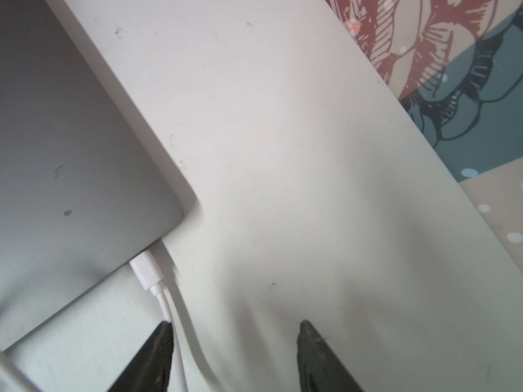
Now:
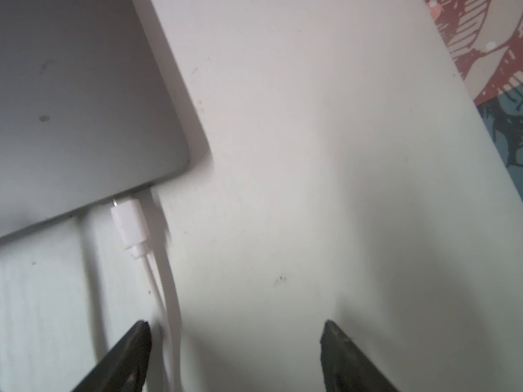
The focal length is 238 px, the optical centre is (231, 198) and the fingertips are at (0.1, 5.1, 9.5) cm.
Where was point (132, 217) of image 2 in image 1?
[147, 265]
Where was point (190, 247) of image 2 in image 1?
[198, 278]
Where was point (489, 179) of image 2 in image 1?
[420, 160]
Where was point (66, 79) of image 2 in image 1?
[76, 176]
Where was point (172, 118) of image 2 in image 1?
[162, 184]
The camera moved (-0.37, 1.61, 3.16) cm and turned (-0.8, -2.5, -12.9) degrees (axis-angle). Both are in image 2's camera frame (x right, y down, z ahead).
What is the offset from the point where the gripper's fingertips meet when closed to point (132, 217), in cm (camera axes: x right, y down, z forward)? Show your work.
Match in image 1: (147, 265)
Lens distortion: small, but non-square pixels can throw off triangulation
Depth by eye ≈ 9.5 cm
Right of the camera = (x − centre x) × depth / focal length = (132 − 231) × 9.5 / 238 = -4.0 cm
Down from the camera = (y − centre y) × depth / focal length = (217 − 198) × 9.5 / 238 = 0.8 cm
Offset = (right, down, depth) − fingertips = (-4.0, 0.8, 9.5) − (0.1, 5.1, 9.5) = (-4.1, -4.3, 0.0) cm
Is that point where the fingertips would close? no
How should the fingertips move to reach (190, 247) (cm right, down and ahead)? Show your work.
Match in image 1: (198, 278)
Lens distortion: small, but non-square pixels can throw off triangulation
Depth by eye ≈ 10.6 cm
Right of the camera ≈ -1.8 cm
Down from the camera ≈ 2.0 cm
Offset = (right, down, depth) − fingertips = (-1.8, 2.0, 10.6) − (0.1, 5.1, 9.5) = (-1.9, -3.1, 1.1) cm
Is that point where the fingertips would close? no
